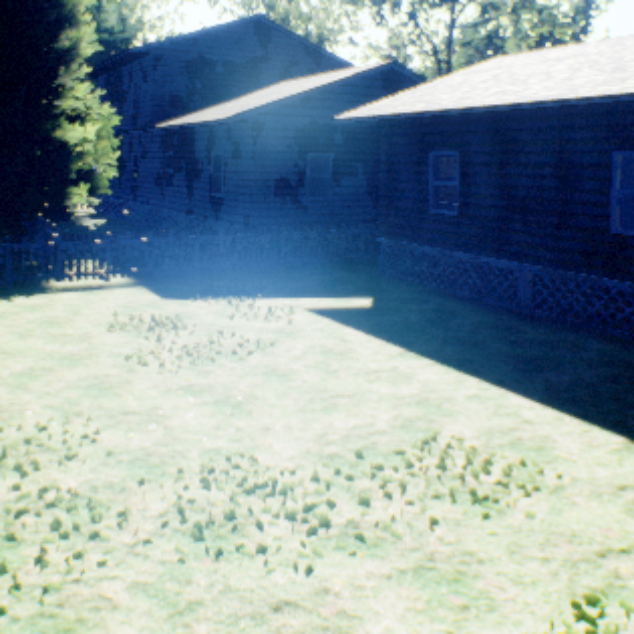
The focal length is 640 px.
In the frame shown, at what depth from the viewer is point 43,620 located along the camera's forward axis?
16.0 feet

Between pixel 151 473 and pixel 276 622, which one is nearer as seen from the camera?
pixel 276 622

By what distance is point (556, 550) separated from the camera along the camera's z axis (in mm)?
6198

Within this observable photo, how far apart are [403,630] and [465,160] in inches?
493

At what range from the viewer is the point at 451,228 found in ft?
53.8

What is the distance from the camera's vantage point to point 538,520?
21.8 ft

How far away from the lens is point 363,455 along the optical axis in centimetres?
760

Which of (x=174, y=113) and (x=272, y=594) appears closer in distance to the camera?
(x=272, y=594)

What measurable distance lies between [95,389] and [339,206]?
1414 cm

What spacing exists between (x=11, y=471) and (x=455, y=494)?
4.54 m

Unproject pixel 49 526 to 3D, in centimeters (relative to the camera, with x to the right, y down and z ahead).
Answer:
(-240, 180, 598)

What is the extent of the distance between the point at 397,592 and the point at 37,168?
1606cm

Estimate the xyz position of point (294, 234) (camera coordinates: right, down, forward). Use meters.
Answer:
(-0.72, -2.63, 19.56)

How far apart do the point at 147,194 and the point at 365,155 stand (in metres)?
11.5

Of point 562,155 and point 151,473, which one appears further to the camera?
point 562,155

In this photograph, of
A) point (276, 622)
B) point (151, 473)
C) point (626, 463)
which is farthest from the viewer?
point (626, 463)

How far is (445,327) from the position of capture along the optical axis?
13.5 meters

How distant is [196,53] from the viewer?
27.8 metres

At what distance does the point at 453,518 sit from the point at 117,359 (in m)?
6.11

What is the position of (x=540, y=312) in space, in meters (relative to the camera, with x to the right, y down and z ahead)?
(4.75, -0.25, 14.70)

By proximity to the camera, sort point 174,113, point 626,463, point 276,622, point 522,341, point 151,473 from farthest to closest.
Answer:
point 174,113 → point 522,341 → point 626,463 → point 151,473 → point 276,622

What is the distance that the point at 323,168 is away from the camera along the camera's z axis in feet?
108

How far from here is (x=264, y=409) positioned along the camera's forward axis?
29.0 feet
